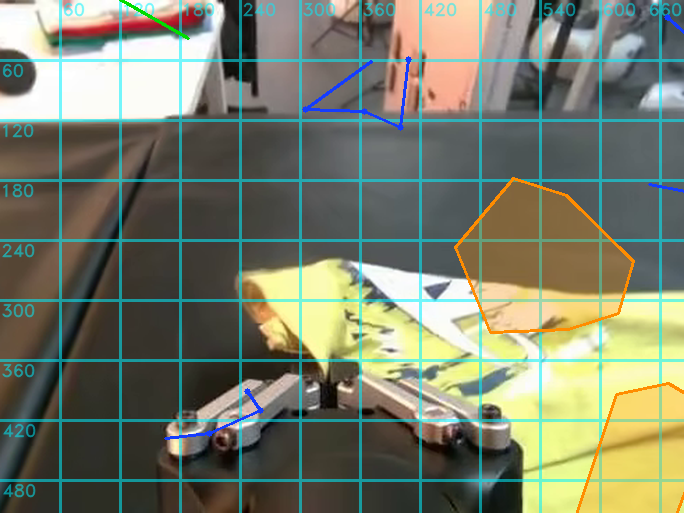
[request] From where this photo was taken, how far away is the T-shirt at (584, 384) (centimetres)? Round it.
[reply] The T-shirt at (584, 384) sits about 28 cm away.
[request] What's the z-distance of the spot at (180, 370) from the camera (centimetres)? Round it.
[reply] About 30 cm.
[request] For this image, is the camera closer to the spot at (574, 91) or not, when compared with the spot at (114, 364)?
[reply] no
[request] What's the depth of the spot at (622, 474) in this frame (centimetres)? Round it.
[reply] It's 27 cm away.
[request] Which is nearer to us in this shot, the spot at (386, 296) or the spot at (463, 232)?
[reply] That would be the spot at (386, 296).
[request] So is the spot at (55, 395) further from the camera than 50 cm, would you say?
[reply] no
